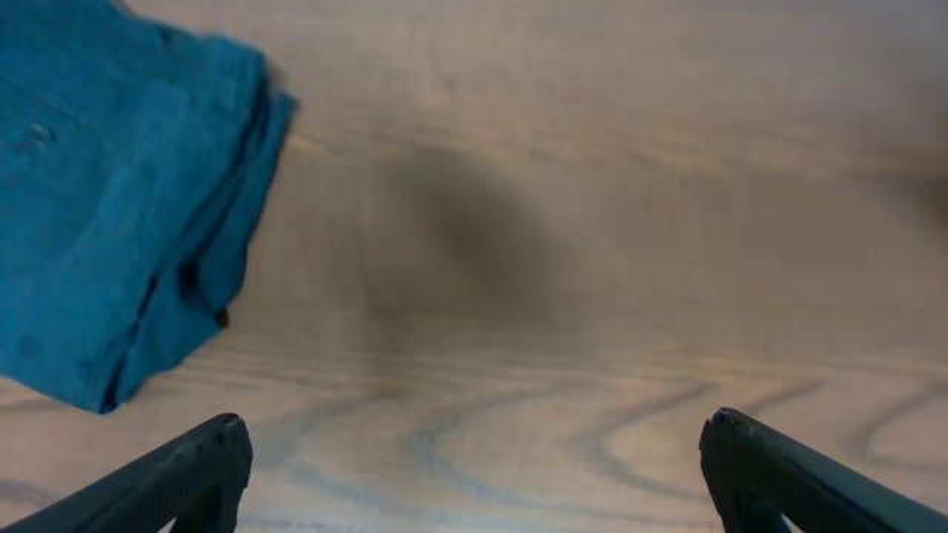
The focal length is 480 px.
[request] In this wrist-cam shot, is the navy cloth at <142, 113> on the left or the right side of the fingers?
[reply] left
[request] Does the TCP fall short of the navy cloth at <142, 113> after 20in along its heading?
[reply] no
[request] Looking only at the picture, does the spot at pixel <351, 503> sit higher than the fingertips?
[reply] no
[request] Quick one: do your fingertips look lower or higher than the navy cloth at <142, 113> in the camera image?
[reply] lower
